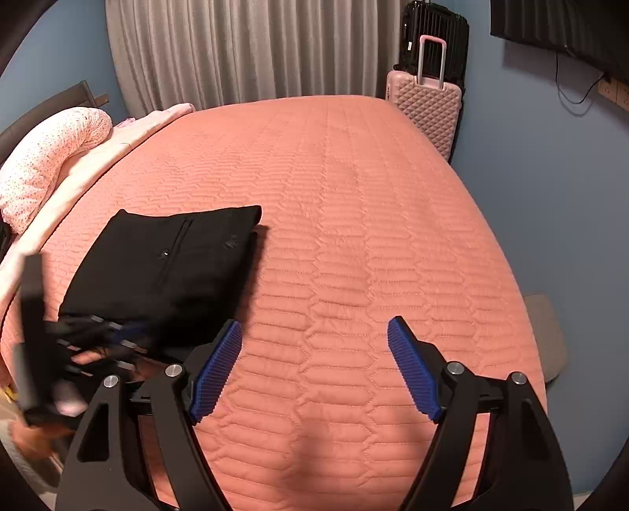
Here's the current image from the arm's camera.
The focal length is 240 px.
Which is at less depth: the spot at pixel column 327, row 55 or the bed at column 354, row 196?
bed at column 354, row 196
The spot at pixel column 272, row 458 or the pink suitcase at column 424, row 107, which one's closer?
spot at pixel column 272, row 458
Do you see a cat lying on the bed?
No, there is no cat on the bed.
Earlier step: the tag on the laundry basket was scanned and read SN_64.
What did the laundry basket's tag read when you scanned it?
SN_64
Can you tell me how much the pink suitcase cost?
I can't tell what the suitcase cost from this photo.
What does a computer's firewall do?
It monitors network traffic and blocks connections that its rules don't allow.
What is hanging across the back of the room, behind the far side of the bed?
A grey curtain
